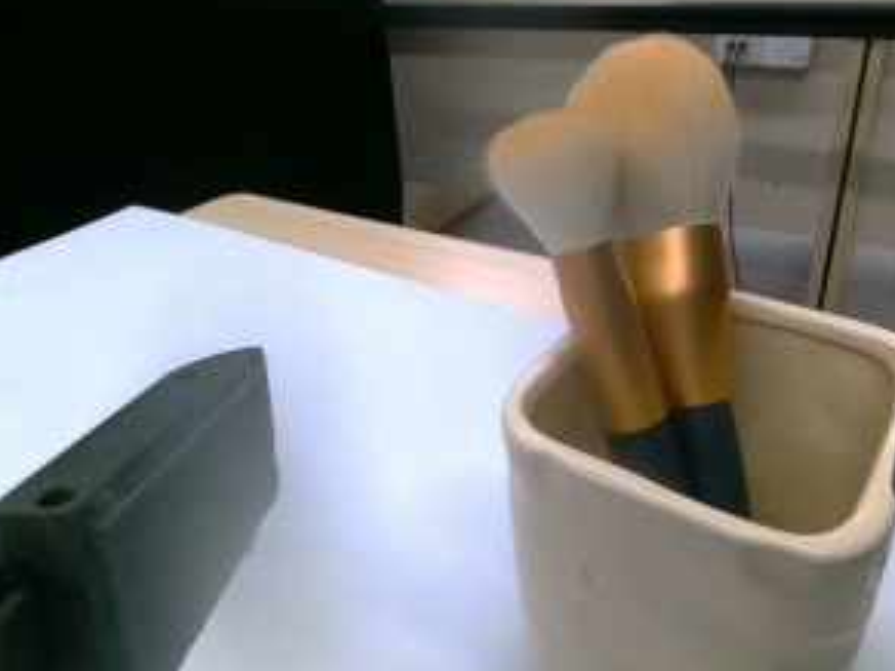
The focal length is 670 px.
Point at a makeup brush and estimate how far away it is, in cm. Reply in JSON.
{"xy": [552, 155], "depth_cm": 15.0}
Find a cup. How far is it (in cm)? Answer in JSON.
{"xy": [690, 601], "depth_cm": 13.2}
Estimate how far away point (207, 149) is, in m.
1.514
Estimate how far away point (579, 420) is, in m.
0.175
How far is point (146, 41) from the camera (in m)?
1.335
